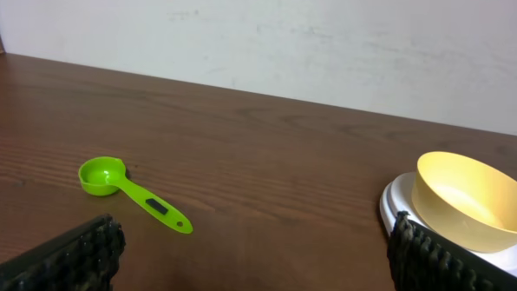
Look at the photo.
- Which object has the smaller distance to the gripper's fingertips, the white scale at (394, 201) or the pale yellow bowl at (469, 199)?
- the white scale
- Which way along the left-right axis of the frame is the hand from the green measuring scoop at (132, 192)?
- right
